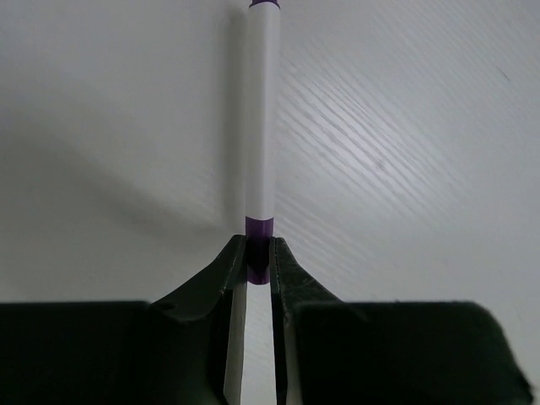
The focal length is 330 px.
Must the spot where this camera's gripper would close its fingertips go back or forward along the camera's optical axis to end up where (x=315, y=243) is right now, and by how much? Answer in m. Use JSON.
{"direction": "forward", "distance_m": 0.028}

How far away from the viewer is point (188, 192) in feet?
0.52

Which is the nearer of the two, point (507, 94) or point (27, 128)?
point (27, 128)

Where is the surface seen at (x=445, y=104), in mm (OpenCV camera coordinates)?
(93, -55, 176)

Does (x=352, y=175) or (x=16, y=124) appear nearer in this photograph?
(x=16, y=124)

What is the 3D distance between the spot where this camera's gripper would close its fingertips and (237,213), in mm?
23

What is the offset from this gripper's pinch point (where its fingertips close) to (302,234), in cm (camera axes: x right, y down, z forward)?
(2.2, -0.2, 2.5)

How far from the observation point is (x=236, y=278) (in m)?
0.10

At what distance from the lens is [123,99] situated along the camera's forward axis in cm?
14.4

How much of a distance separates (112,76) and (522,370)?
0.31 m

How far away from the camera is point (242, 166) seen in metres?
0.16

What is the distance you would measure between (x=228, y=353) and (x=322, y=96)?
0.13 metres

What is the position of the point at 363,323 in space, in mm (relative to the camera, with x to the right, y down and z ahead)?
(9, 11, 32)

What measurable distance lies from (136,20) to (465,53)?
0.534ft

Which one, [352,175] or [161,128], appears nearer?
[161,128]

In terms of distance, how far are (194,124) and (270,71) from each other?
4.4 centimetres

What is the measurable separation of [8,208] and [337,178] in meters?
0.15

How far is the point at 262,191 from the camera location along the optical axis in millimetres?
137

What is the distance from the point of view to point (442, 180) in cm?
18.5

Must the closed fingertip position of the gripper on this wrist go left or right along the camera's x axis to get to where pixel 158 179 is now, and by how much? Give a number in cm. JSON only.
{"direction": "left", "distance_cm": 4.7}

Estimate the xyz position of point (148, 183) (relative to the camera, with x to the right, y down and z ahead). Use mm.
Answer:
(-57, -11, 153)

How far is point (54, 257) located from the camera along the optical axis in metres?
0.15

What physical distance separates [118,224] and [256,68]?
9.4cm

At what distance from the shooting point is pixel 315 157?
0.17m

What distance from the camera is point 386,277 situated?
191 millimetres
